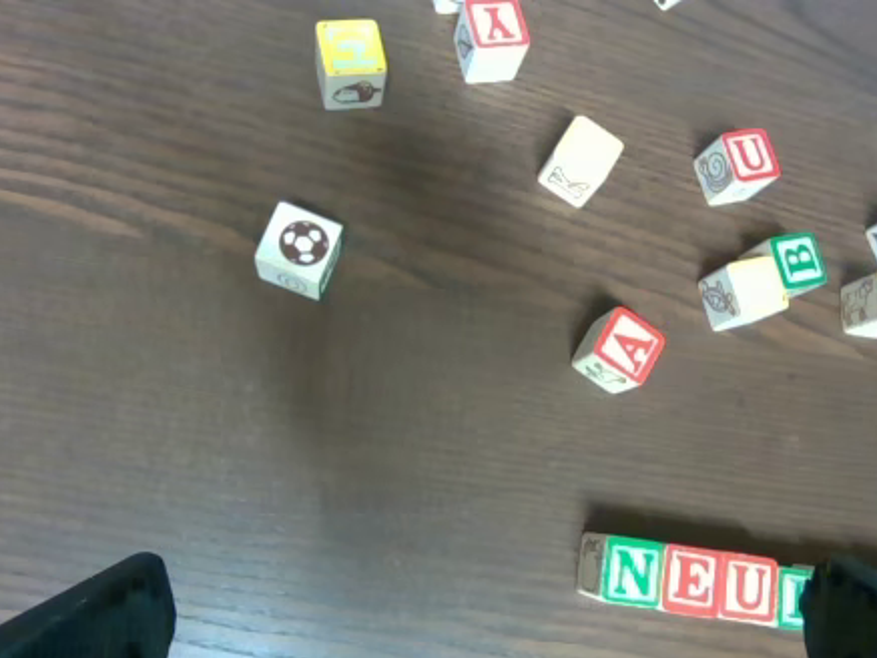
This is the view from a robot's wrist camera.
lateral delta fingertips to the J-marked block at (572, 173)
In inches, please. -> 1.9 in right, roughly.
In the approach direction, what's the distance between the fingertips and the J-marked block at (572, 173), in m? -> Still 0.276 m.
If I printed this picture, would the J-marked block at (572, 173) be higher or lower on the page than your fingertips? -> In the picture, the J-marked block at (572, 173) appears higher than the fingertips.
